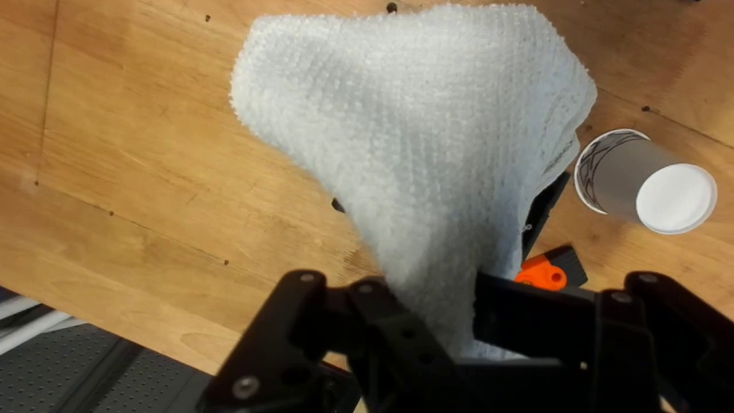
Of the towel at column 425, row 143 and the point at column 692, row 189, which has the smaller depth? Answer in a sentence.

Checking the towel at column 425, row 143 against the point at column 692, row 189, the one with less depth is the towel at column 425, row 143.

is the point at column 129, row 385 closer than 60 centimetres to the camera
(yes/no)

no

farther from camera: the point at column 667, row 125 or the point at column 115, row 382? Answer in a sentence.

Comparing how far the point at column 667, row 125 and the point at column 115, row 382 are from the camera, the farther is the point at column 115, row 382.

i need the depth for the point at column 408, row 298
Answer in a sentence.

In this image, the depth of the point at column 408, row 298 is roughly 13.1 centimetres.

Estimate depth: the point at column 156, row 255. Answer in a sentence.

The depth at the point at column 156, row 255 is 46.4 centimetres.

Compute the depth of the point at column 635, row 137 in camera coordinates. Answer in a sentence.

Relative to the camera, the point at column 635, row 137 sits at a depth of 35.0 centimetres.

Could you work out the distance between the point at column 156, row 255 and the towel at column 425, row 143? Answer in a sentence.

The point at column 156, row 255 and the towel at column 425, row 143 are 41.5 centimetres apart.

